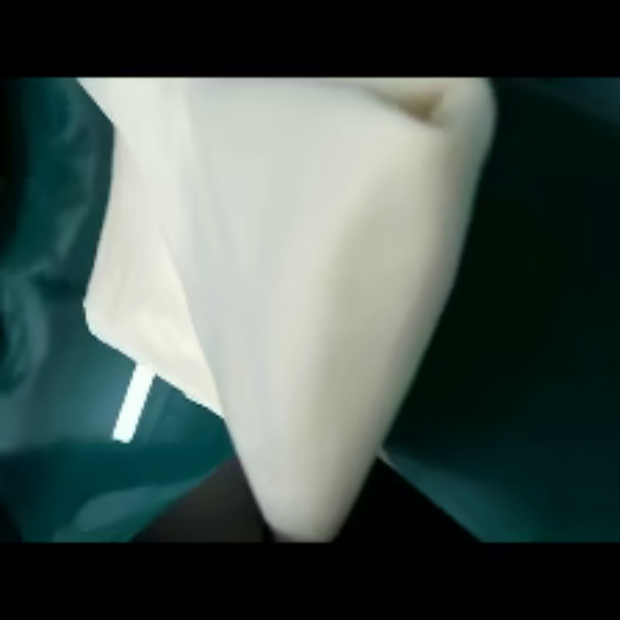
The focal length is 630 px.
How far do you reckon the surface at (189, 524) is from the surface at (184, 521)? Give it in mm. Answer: 2 mm
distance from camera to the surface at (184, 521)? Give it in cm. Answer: 11.1 cm
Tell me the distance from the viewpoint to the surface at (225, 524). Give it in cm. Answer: 10.9 cm
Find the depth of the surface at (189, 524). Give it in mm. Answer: 110 mm
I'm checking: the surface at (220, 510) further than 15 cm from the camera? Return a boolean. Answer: False
